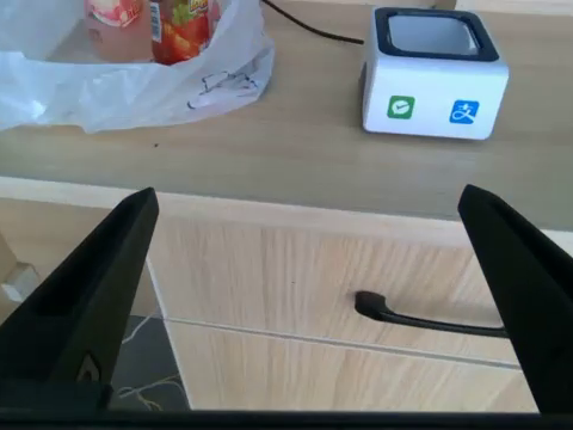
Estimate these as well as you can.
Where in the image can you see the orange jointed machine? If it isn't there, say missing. missing
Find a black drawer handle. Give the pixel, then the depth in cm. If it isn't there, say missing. (426, 323), 27.6 centimeters
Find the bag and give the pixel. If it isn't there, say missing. (44, 88)
